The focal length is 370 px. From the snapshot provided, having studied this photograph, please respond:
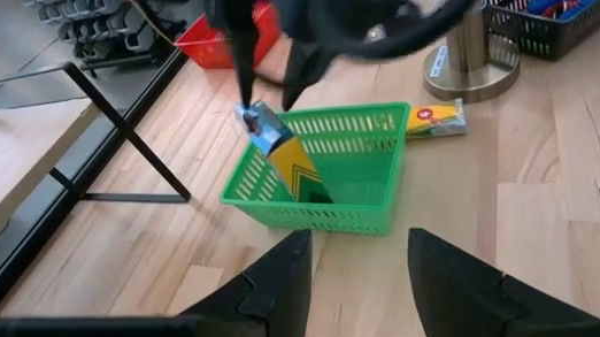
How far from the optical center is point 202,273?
0.36m

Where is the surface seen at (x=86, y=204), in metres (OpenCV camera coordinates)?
(-0.288, 0.049, 0.523)

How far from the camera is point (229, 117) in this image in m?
0.53

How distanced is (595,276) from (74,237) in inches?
21.32

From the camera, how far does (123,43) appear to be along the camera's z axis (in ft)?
10.21

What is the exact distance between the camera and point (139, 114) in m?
0.63

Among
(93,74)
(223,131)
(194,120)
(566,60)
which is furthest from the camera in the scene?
(93,74)

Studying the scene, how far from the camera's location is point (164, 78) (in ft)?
2.22

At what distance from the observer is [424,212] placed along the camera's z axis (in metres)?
0.30

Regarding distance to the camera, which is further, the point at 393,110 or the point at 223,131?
the point at 223,131

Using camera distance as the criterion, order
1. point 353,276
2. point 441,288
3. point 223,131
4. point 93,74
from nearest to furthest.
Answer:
point 441,288, point 353,276, point 223,131, point 93,74

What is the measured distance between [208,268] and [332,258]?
126 mm

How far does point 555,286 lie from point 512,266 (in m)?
0.03

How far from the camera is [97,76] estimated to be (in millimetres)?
3442

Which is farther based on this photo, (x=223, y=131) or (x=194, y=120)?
(x=194, y=120)

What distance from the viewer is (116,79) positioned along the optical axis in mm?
3209

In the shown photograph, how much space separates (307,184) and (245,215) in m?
0.11

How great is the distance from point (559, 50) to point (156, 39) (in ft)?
10.34

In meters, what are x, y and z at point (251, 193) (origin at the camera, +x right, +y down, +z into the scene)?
(-0.044, 0.023, 0.345)

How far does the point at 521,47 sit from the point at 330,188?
25.0 centimetres

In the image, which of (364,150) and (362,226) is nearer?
(362,226)

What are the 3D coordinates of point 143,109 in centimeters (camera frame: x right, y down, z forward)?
(-25.6, -9.6, 63.5)

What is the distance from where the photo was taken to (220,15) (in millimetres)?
218
